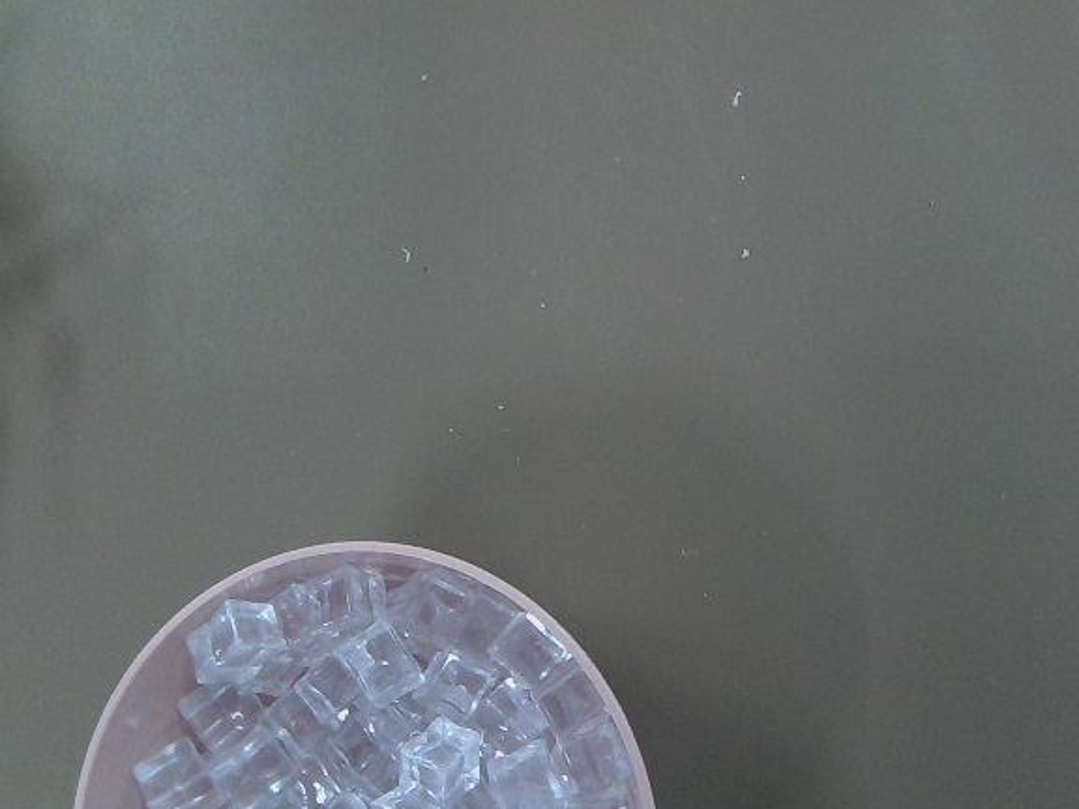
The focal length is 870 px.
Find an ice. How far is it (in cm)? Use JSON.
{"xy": [218, 712], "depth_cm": 31.9}
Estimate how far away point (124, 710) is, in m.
0.299
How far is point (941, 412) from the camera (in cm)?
36.2
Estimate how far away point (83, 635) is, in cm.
40.3
